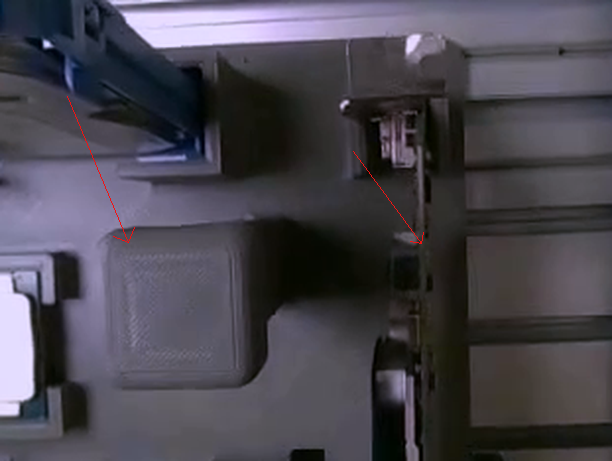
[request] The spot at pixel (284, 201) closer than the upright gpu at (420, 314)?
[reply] no
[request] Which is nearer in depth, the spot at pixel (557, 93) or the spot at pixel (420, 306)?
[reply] the spot at pixel (420, 306)
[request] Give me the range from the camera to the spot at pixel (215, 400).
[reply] 11.0 inches
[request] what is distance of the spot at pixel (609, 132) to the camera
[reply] 10.7 inches
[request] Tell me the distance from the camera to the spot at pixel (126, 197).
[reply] 11.0 inches
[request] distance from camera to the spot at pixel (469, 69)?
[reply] 10.9 inches
